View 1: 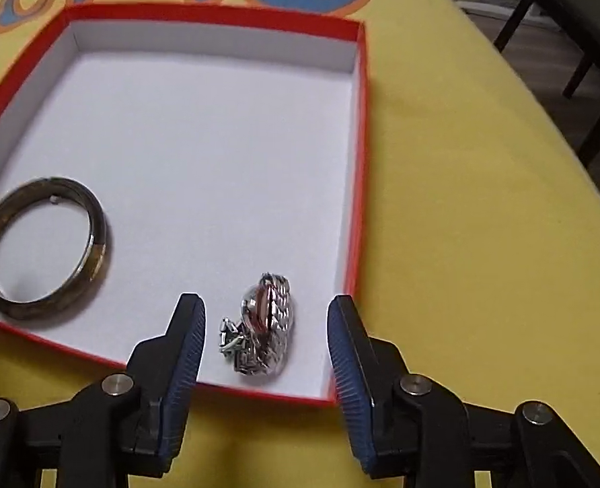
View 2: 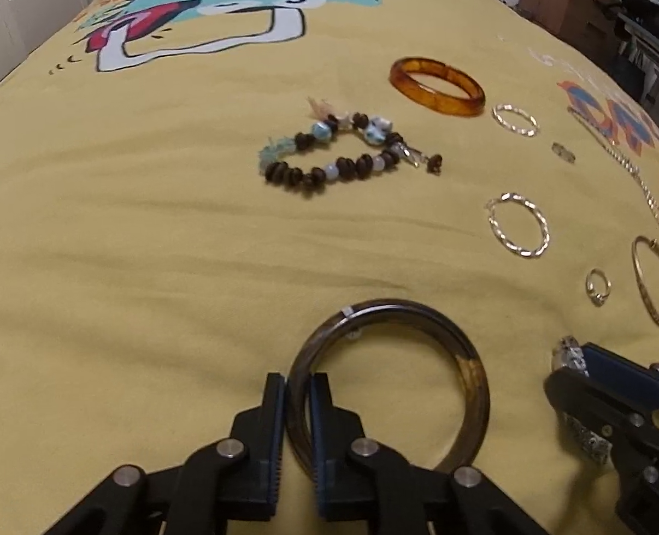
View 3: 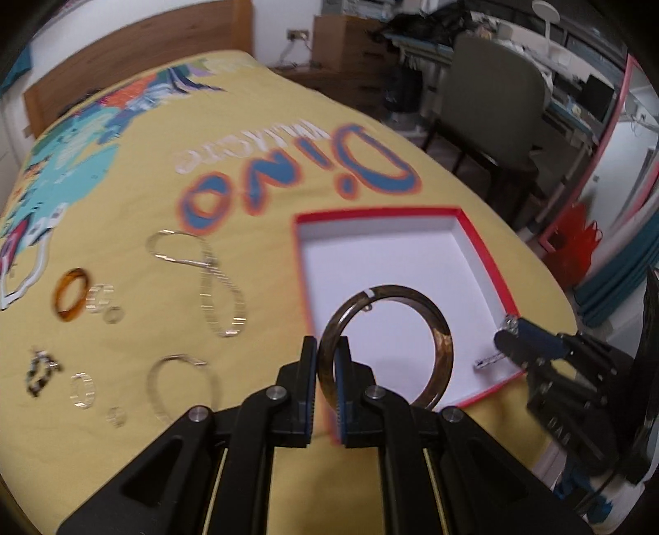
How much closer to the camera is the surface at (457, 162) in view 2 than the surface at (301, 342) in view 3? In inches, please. 1.5 inches
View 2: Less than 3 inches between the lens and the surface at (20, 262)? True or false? false
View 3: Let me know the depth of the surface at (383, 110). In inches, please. 60.6 inches
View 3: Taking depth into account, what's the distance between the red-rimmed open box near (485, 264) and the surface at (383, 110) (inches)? 70.6 inches
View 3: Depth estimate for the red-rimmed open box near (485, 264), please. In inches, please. 9.6 inches
